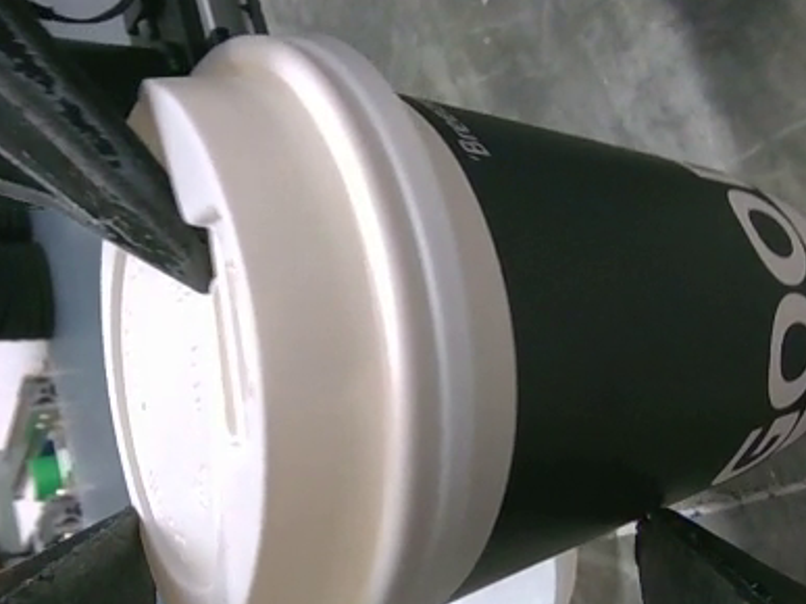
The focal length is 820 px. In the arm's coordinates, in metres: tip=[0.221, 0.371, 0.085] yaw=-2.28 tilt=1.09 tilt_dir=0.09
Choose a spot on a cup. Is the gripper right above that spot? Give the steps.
Cup: at (484, 338)
Where the gripper would land: (677, 461)
Gap right in the image: about 0.049 m, ignoring height (the point only appears left of the landing spot because of the viewpoint)
Gap up in the image: about 0.040 m
Image right, in the arm's axes = (cos(yaw), sin(yaw)) = (cos(-2.28), sin(-2.28)) = (-0.651, -0.759)
Image up, in the arm's axes = (-sin(yaw), cos(yaw)) = (0.759, -0.651)
Move = gap right * image right + gap up * image up = 0.049 * (-0.651, -0.759) + 0.040 * (0.759, -0.651) = (-0.002, -0.063) m
Target = tip + move = (0.221, 0.371) + (-0.002, -0.063) = (0.219, 0.308) m
Distance to move = sqrt((-0.002)^2 + (-0.063)^2) = 0.063 m
Lined up (within 0.02 m)? 0.063 >= 0.02, so no
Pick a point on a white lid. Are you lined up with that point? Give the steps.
White lid: at (313, 411)
Where the gripper would land: (677, 461)
Gap right in the image: about 0.047 m, ignoring height (the point only appears left of the landing spot because of the viewpoint)
Gap up in the image: about 0.033 m
Image right, in the arm's axes = (cos(yaw), sin(yaw)) = (cos(-2.28), sin(-2.28)) = (-0.651, -0.759)
Image up, in the arm's axes = (-sin(yaw), cos(yaw)) = (0.759, -0.651)
Move = gap right * image right + gap up * image up = 0.047 * (-0.651, -0.759) + 0.033 * (0.759, -0.651) = (-0.006, -0.057) m
Target = tip + move = (0.221, 0.371) + (-0.006, -0.057) = (0.215, 0.314) m
Distance to move = sqrt((-0.006)^2 + (-0.057)^2) = 0.057 m
Lined up (within 0.02 m)? 0.057 >= 0.02, so no
